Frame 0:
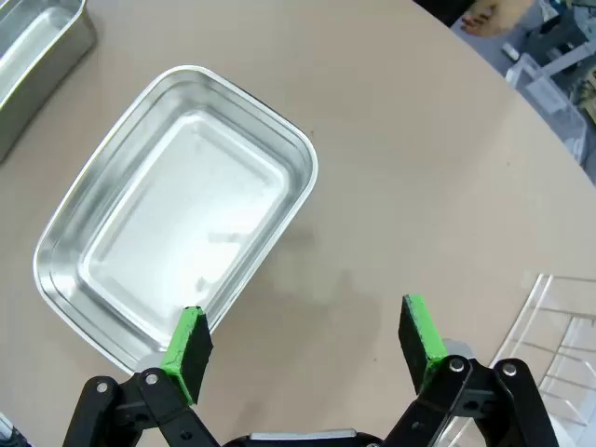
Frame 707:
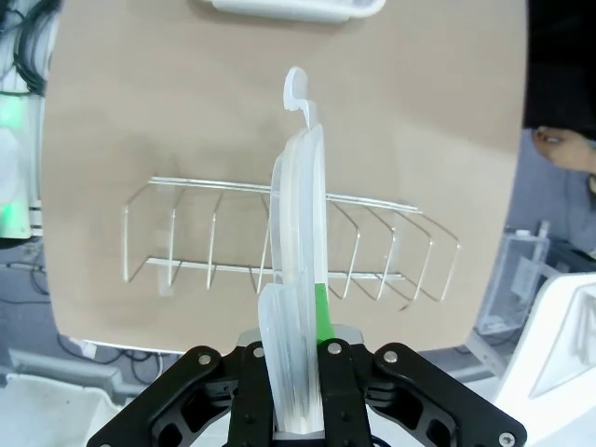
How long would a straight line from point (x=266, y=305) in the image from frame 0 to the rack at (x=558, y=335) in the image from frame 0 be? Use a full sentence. The straight-line distance between point (x=266, y=305) in the image from frame 0 and the rack at (x=558, y=335) in the image from frame 0 is 321mm.
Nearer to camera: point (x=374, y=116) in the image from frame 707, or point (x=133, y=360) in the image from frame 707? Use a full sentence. Weighing point (x=374, y=116) in the image from frame 707 against point (x=133, y=360) in the image from frame 707 for camera distance, the nearer is point (x=374, y=116) in the image from frame 707.
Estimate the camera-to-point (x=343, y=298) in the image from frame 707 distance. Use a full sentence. Point (x=343, y=298) in the image from frame 707 appears at a camera distance of 406mm.
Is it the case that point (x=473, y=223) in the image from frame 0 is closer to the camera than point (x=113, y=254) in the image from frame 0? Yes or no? no
